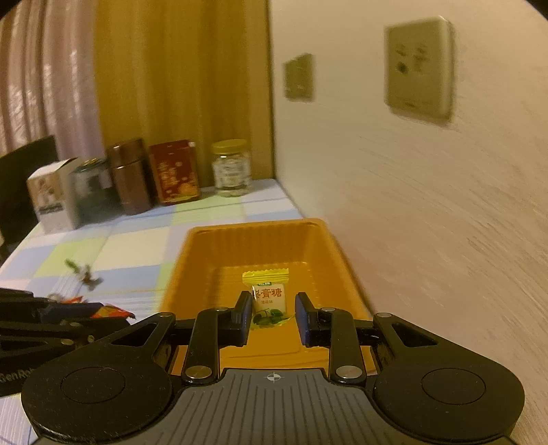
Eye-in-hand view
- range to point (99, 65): 47.1 cm
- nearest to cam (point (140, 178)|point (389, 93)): point (389, 93)
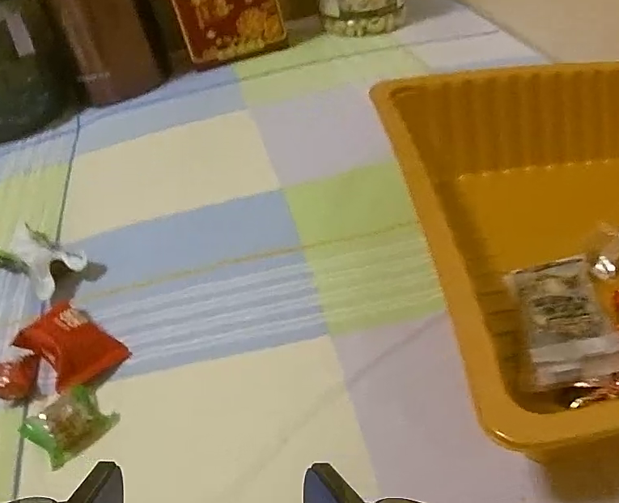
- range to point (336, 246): 36.4 cm
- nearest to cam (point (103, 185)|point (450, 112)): point (450, 112)
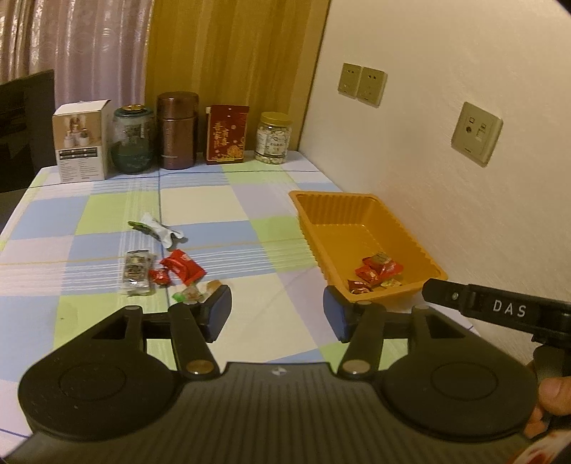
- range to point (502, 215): 31.9 cm
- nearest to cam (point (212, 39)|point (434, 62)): point (434, 62)
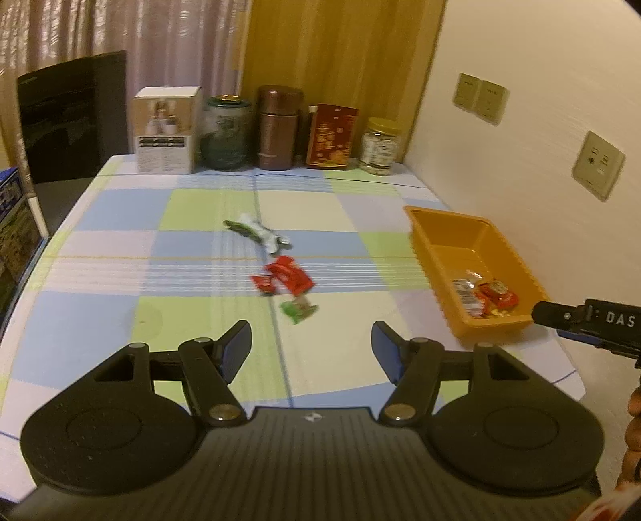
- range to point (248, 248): 46.0 cm
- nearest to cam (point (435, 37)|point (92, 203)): point (92, 203)
